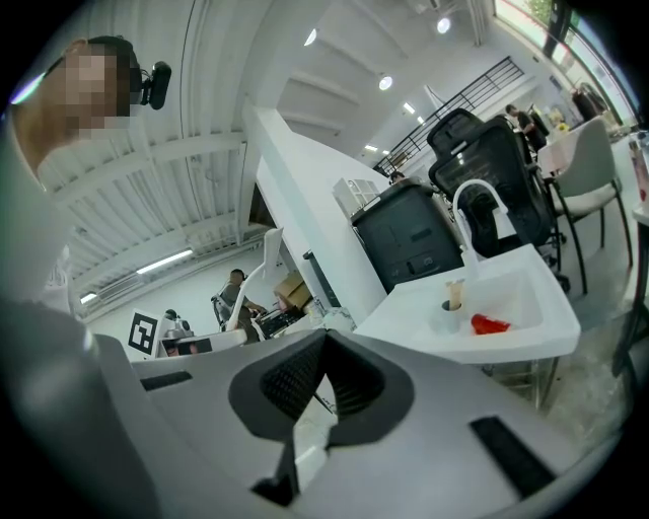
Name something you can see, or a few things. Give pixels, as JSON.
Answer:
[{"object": "sink", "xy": [507, 329]}]

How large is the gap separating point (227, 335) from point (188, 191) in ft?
8.578

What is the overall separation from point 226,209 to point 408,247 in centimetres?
318.5

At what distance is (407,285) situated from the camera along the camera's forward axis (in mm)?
781

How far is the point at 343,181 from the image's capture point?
2.275 metres

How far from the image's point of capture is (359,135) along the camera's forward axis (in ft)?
14.657

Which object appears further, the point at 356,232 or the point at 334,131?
the point at 334,131

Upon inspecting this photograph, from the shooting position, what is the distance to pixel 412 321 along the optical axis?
0.530 metres

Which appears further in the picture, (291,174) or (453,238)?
(291,174)

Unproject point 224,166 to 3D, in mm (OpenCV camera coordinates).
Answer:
(-1406, -1264, 1729)

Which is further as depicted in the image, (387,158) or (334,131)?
(387,158)

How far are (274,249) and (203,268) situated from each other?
4.554m

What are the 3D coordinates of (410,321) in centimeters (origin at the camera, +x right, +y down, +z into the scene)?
(33.5, 25.6, 53.5)

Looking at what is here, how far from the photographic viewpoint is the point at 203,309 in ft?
10.444

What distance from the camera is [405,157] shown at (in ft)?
14.589

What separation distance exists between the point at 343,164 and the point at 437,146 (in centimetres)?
256.3

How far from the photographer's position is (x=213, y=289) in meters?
3.465

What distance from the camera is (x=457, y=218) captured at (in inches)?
17.68
